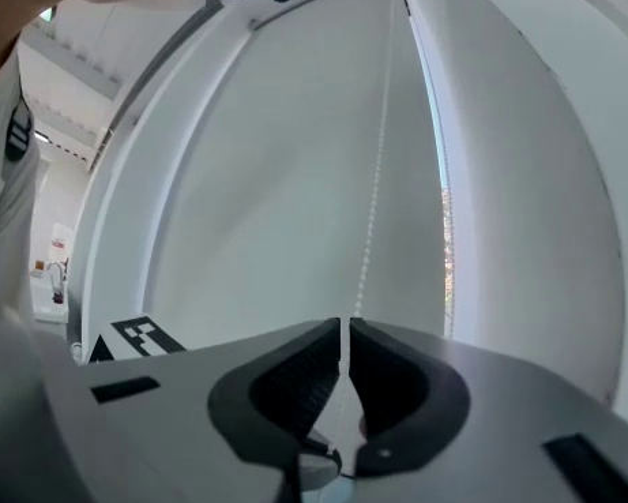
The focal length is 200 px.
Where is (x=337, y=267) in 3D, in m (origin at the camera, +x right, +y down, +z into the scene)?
(0.031, 0.023, 0.280)

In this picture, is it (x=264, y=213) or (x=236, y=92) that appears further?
(x=236, y=92)

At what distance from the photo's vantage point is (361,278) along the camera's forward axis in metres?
0.264

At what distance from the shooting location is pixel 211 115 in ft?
1.921

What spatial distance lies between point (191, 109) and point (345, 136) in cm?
65.6

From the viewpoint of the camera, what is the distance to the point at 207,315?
15.61 inches

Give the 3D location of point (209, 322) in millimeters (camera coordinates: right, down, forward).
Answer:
(-206, 142, 392)

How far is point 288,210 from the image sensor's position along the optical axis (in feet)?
1.118

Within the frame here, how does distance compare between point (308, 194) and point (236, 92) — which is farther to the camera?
point (236, 92)

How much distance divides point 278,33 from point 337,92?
619 mm

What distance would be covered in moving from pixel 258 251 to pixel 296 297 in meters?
0.110

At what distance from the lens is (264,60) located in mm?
525

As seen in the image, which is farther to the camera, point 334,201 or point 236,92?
point 236,92

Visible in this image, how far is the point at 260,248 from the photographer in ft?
1.164

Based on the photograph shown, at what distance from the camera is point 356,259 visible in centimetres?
27.2

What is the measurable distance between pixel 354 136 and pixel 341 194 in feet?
0.352

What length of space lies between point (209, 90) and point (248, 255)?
2.432ft

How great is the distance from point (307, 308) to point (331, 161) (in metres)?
0.233

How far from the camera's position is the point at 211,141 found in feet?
1.740

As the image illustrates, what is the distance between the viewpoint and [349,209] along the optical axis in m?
0.288

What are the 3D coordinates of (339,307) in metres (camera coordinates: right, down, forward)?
(0.033, 0.074, 0.270)
